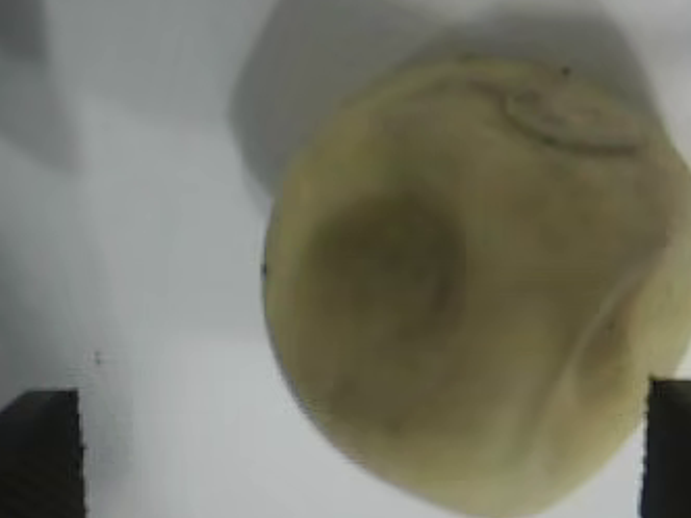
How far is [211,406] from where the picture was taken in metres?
0.195

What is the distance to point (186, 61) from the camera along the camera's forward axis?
0.562 feet

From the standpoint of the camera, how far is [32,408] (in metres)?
0.112

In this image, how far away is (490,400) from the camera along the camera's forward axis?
5.15 inches

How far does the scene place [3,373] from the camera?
0.204 meters

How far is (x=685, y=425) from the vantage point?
109 mm

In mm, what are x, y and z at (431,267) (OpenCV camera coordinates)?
(11, 1, 132)

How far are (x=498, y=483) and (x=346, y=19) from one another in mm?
73

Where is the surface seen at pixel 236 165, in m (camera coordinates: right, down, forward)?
(-0.018, -0.016, 0.176)

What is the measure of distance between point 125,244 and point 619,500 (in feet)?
0.309

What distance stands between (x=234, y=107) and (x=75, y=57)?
0.028 m

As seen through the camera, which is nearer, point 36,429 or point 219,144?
point 36,429

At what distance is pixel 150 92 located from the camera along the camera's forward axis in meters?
0.175

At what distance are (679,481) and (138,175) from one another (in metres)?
0.105

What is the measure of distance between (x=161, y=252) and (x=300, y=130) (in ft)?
0.115

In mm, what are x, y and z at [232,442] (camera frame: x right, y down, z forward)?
(-21, 33, 196)

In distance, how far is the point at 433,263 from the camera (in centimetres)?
13.1

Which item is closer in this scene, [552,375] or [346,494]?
[552,375]

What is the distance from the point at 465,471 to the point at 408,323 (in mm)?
20

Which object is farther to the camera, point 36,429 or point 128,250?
point 128,250

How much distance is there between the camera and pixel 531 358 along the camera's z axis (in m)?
0.129
